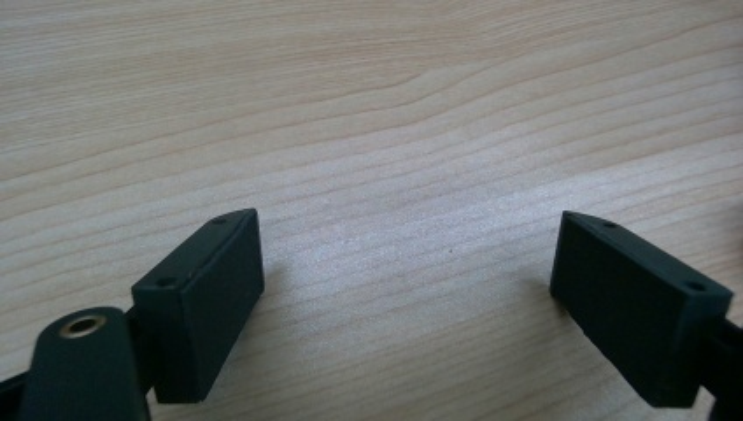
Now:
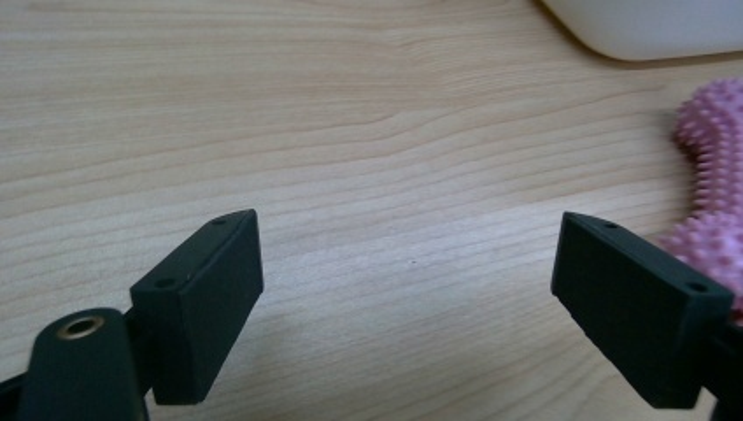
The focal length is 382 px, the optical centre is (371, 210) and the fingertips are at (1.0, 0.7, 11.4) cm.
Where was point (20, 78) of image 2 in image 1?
[12, 67]
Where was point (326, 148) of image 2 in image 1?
[342, 119]
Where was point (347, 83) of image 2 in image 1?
[365, 41]
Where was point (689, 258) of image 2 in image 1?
out of view
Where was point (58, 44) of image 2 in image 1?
[51, 28]
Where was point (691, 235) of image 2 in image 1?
out of view
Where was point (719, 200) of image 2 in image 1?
out of view
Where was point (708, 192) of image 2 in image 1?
out of view
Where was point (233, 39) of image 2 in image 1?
[235, 3]
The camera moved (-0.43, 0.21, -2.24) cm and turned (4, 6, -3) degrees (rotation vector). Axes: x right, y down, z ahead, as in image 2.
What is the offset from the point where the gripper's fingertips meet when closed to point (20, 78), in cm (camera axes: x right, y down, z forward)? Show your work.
In image 1: (12, 67)
Lens distortion: small
Corrected for the turn = (12, 67) rotated by (-4, -6, 3) degrees = (-52, 62)
Shift in x = -52 - 20 = -72 px
Pixels from centre = -52 - 371 = -423 px
Depth = (focal length × move right - pixels from centre × move ahead) / shift = (382 × (-0.43) - (-423) × (-2.24)) / (-72) = (-164.26 - 947.52) / (-72) = -1111.78 / (-72) = 15.4 cm
Right of the camera ≈ -14.3 cm
Down from the camera ≈ -5.4 cm
From the fingertips = (right, down, depth) - fingertips = (-14.3, -5.4, 15.4) - (1.0, 0.7, 11.4) = (-15.3, -6.1, 4.0) cm
Between the fingers? no
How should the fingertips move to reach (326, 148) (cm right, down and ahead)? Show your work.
In image 1: (342, 119)
Lens distortion: small
Corrected for the turn = (342, 119) rotated by (-4, -6, 3) degrees = (306, 143)
Shift in x = 306 - 326 = -20 px
Pixels from centre = 306 - 371 = -65 px
Depth = (focal length × move right - pixels from centre × move ahead) / shift = (382 × (-0.43) - (-65) × (-2.24)) / (-20) = (-164.26 - 145.6) / (-20) = -309.86 / (-20) = 15.5 cm
Right of the camera = (x - centre x) × depth / focal length = (326 - 371) × 15.5 / 382 = -1.8 cm
Down from the camera = (y - centre y) × depth / focal length = (148 - 210) × 15.5 / 382 = -2.5 cm
From the fingertips = (right, down, depth) - fingertips = (-1.8, -2.5, 15.5) - (1.0, 0.7, 11.4) = (-2.8, -3.2, 4.1) cm
Between the fingers? no
